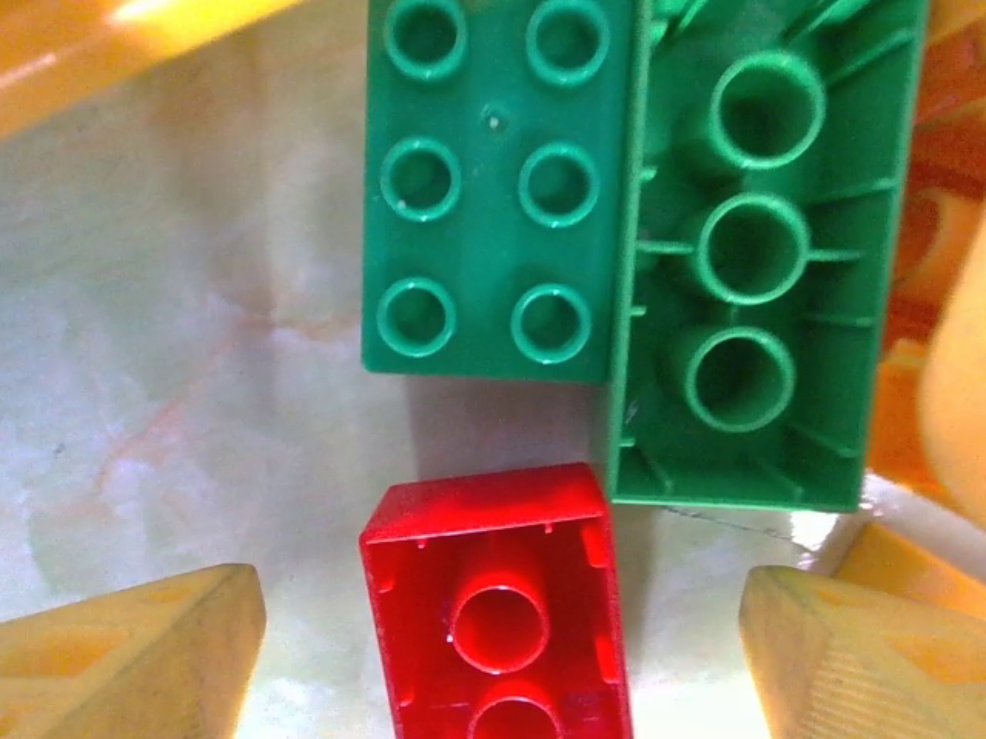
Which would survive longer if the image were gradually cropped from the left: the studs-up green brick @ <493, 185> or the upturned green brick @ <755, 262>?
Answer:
the upturned green brick
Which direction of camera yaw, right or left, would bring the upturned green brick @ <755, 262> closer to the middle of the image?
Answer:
right
